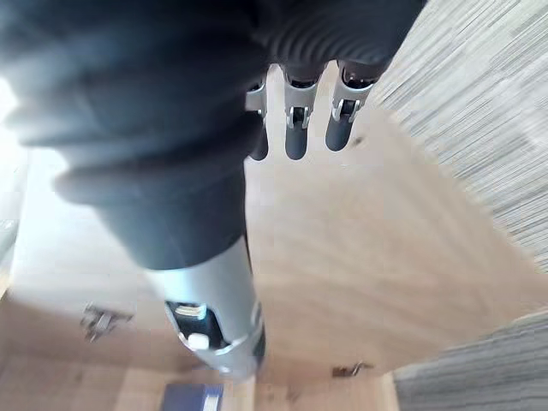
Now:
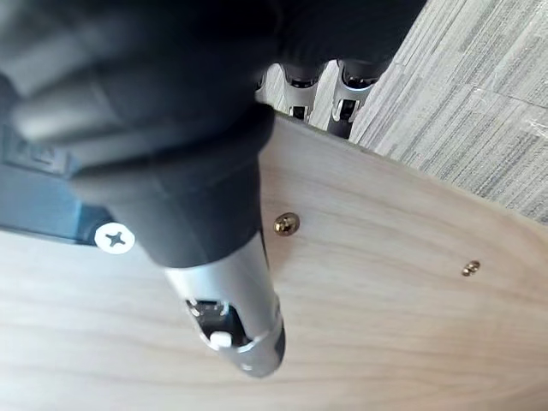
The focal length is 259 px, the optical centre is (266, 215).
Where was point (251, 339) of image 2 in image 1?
on the gripper
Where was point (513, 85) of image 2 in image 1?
[536, 85]
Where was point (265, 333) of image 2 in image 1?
on the gripper
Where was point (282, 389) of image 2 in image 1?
hidden
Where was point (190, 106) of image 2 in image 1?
on the gripper
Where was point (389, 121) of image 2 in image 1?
[418, 87]
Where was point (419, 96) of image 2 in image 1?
[455, 71]
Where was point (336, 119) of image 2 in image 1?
on the gripper
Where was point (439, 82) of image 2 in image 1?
[477, 62]
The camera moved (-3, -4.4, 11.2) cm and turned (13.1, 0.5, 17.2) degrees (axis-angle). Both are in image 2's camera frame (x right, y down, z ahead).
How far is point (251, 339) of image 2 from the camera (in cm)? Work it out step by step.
In image 1: it moves with the camera, so can't triangulate
Depth by eye ≈ 7.8 cm
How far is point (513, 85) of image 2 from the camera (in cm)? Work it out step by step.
In image 1: (536, 85)
Lens distortion: too large to triangulate
Depth by eye ≈ 64.6 cm
